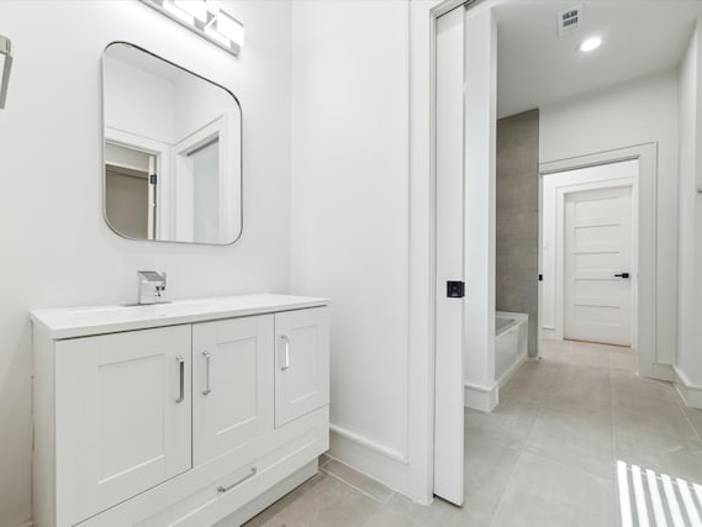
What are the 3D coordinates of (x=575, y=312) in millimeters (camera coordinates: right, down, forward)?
(3124, 684, 4448)

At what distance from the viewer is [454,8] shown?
1300 mm

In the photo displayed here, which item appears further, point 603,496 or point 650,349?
point 650,349

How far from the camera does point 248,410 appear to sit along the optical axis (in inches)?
45.5

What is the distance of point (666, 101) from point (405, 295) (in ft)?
11.0

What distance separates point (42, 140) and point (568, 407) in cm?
312

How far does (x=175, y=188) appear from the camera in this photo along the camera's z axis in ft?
4.70

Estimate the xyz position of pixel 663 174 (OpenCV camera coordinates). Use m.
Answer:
(2.76, -0.78, 2.82)

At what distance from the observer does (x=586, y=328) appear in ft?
14.3

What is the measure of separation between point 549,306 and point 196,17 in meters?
5.07

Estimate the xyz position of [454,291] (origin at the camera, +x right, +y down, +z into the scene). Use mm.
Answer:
(427, 116, 1318)

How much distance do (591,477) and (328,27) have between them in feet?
8.42

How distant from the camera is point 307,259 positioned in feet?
6.03

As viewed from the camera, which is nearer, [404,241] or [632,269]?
[404,241]

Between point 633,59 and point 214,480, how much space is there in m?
4.16

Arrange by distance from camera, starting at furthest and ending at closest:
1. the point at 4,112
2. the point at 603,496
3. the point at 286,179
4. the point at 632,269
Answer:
the point at 632,269 → the point at 286,179 → the point at 603,496 → the point at 4,112

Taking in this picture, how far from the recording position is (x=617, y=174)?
4.07 m

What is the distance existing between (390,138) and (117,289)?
1.28 m

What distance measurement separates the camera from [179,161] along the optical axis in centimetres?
145

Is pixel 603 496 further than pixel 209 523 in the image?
Yes

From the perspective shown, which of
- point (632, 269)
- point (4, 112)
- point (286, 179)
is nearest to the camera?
point (4, 112)

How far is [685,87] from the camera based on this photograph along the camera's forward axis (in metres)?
2.60

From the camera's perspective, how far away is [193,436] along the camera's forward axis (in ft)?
3.31
